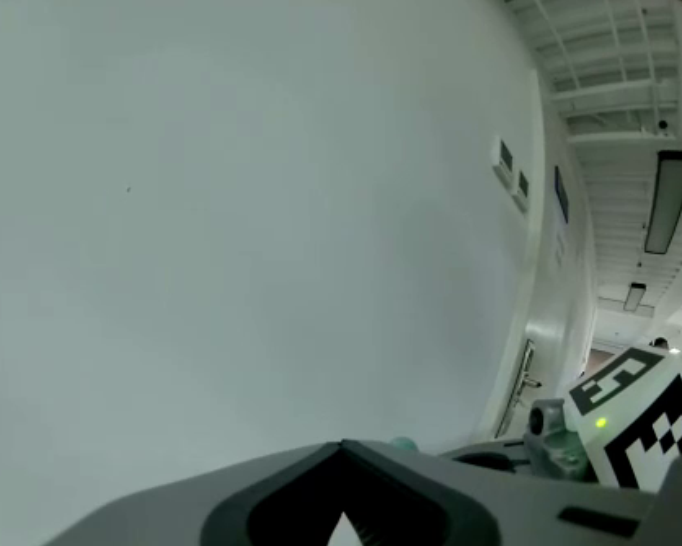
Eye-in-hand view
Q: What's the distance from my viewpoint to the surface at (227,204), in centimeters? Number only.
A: 19.8
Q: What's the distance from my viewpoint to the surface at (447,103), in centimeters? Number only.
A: 37.6
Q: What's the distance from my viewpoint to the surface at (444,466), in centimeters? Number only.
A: 6.5
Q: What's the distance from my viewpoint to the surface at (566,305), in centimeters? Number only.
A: 104.7
